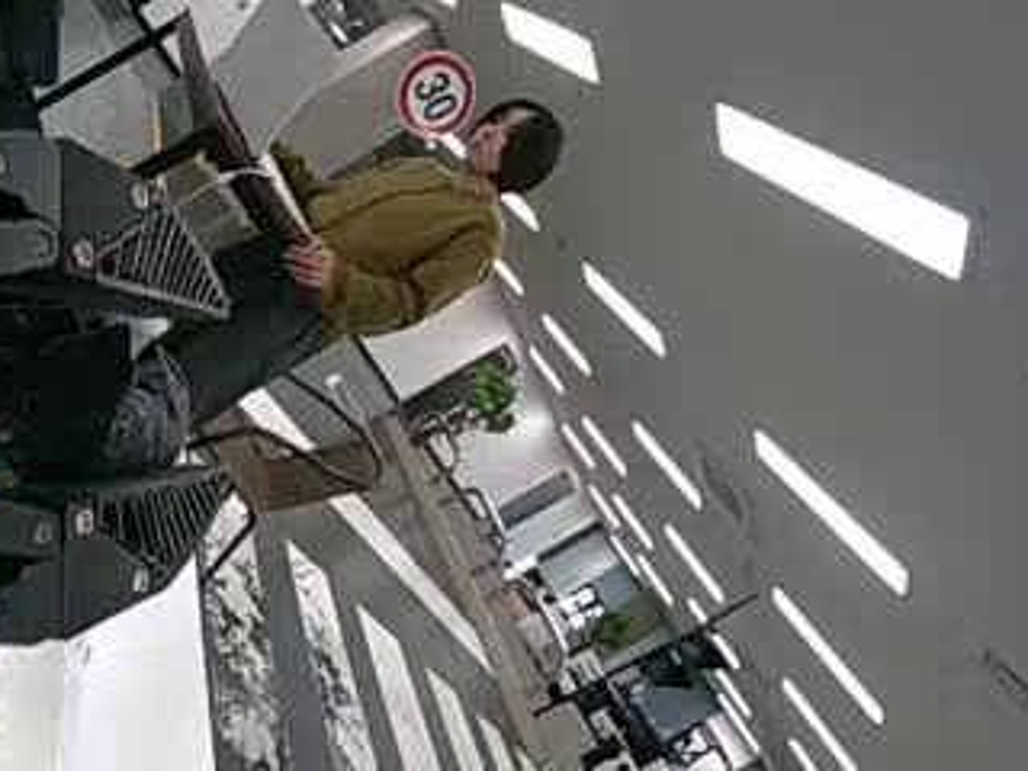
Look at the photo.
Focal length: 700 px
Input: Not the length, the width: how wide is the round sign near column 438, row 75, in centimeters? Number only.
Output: 42.0
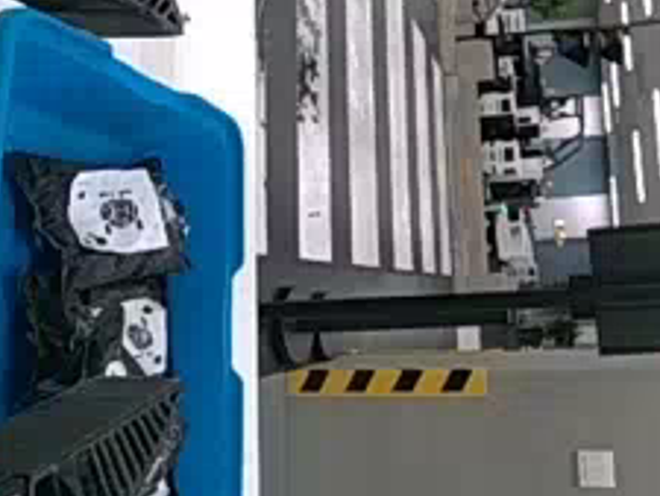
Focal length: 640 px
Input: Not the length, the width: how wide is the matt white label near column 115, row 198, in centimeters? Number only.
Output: 5.9
